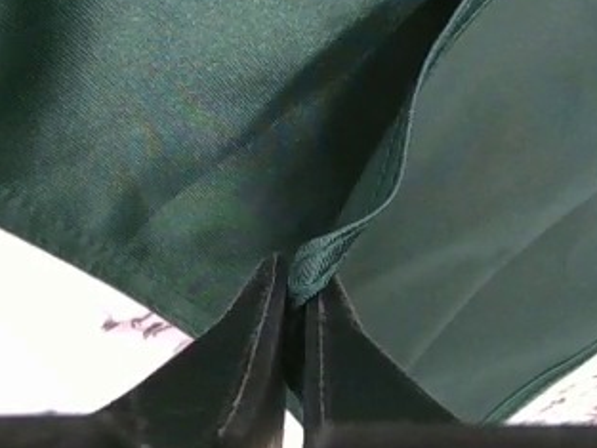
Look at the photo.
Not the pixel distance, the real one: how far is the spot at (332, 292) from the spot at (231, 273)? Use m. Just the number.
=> 0.050
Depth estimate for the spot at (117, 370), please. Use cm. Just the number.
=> 18.4
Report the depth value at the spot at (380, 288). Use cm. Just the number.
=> 18.7
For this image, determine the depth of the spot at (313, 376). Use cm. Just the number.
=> 9.2
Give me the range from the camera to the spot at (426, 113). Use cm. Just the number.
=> 16.5
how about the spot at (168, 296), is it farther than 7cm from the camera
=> Yep
